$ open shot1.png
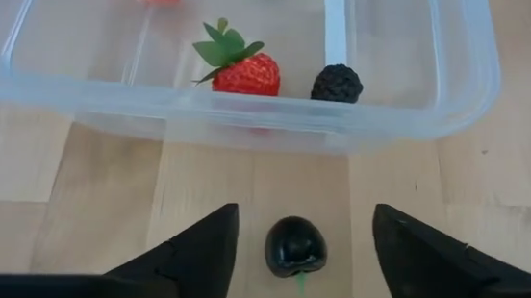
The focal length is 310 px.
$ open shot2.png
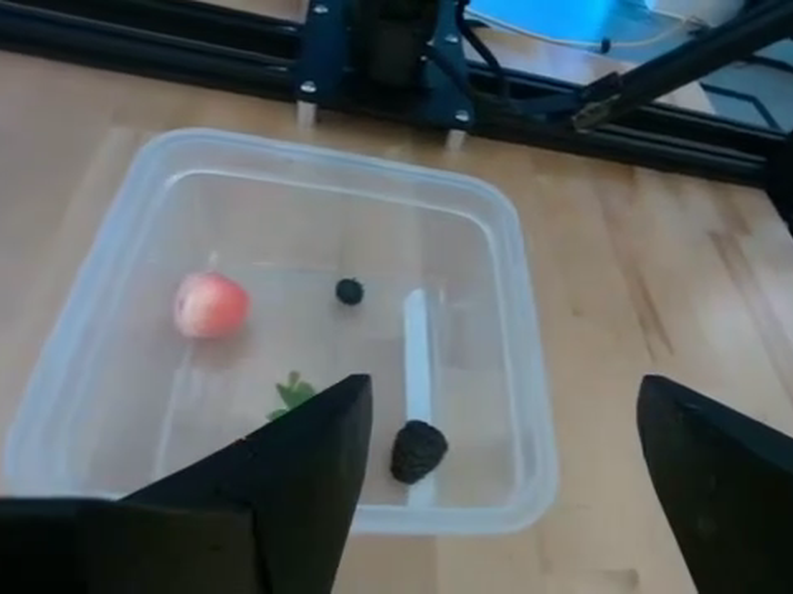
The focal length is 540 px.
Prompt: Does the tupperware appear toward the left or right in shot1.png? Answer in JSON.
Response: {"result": "right"}

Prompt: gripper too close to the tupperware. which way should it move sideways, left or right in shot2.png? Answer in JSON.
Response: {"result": "right"}

